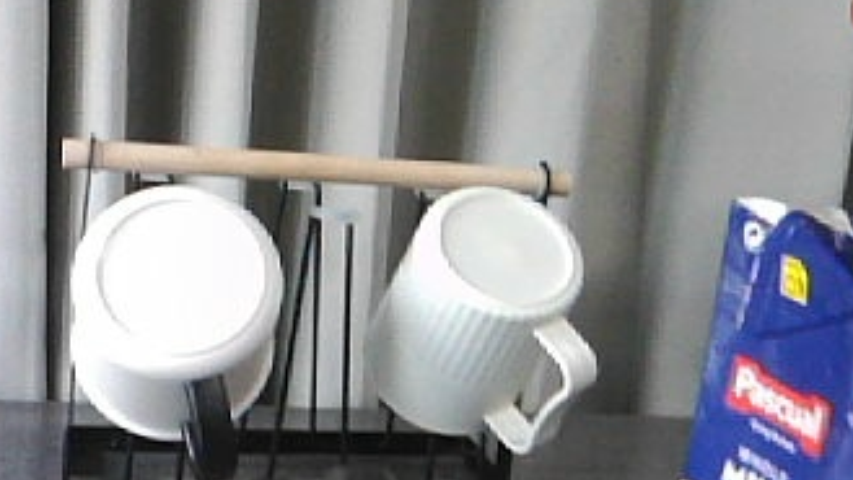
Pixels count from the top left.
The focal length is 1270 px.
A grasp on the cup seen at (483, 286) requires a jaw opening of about 9.9 cm.
